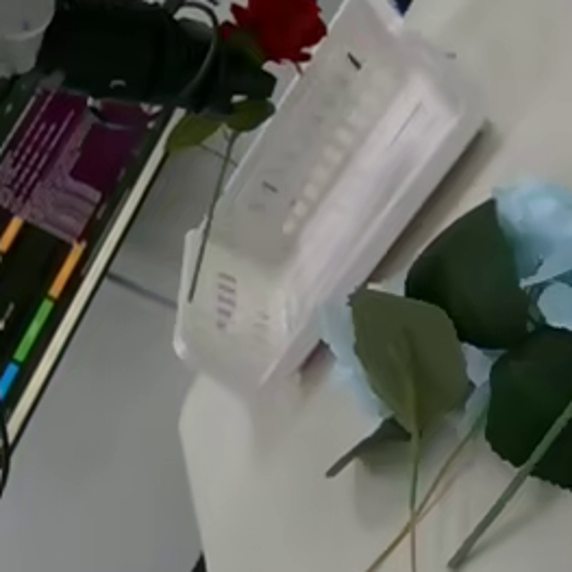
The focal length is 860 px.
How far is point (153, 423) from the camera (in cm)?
252.6
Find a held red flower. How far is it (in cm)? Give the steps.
Pixel: (279, 20)
Edge pixels: (247, 0), (313, 46)
Span in the image = √((313 - 247)² + (46 - 0)²) = 80 px
True span ≈ 7.0 cm
Depth = focal length · true span / span in the image = 860 · 7.0 / 80 = 75.2 cm
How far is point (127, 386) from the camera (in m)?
2.46
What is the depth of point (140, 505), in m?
2.60
